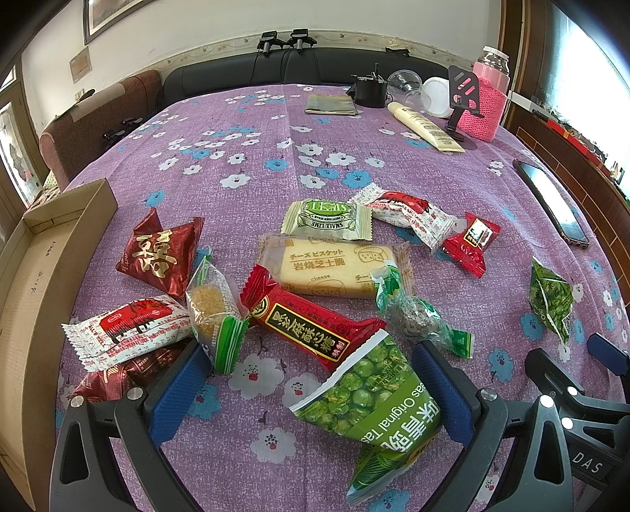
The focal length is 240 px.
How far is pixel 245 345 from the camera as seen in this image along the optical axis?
0.115 m

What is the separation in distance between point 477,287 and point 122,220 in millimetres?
302

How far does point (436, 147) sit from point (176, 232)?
299 mm

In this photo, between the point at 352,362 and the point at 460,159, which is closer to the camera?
the point at 352,362

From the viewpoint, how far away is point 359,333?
0.100m

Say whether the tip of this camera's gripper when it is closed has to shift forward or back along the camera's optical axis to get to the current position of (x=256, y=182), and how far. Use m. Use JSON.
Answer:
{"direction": "forward", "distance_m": 0.066}

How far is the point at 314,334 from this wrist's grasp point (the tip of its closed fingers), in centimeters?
3.1

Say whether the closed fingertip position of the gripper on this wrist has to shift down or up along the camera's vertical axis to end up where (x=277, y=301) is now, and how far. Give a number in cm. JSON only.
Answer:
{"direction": "up", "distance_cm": 2.1}

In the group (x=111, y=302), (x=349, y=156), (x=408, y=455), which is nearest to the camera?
(x=408, y=455)

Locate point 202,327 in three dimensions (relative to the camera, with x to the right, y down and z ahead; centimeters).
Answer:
(-4.5, 2.3, 9.2)

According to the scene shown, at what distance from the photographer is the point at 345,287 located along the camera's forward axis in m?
0.125

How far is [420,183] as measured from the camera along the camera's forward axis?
201mm

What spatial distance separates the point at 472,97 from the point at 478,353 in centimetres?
37.1

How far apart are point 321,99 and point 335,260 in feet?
1.221

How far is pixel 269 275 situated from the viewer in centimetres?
11.8

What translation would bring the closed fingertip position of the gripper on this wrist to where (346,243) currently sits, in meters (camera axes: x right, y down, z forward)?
(0.022, -0.051, 0.013)

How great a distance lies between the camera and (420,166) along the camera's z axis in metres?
0.218

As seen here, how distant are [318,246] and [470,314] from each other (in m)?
0.103

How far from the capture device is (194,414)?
93 millimetres

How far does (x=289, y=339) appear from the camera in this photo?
103 mm

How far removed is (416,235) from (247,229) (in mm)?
120

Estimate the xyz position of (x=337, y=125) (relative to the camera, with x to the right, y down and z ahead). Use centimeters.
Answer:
(3.7, -19.7, 28.1)

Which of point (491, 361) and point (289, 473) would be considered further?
point (491, 361)

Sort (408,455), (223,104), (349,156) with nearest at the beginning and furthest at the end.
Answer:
(408,455) < (349,156) < (223,104)

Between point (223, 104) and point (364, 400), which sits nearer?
point (364, 400)

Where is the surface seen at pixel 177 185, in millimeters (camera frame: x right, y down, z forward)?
(-132, -85, 202)

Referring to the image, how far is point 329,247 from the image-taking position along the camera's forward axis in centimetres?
14.1
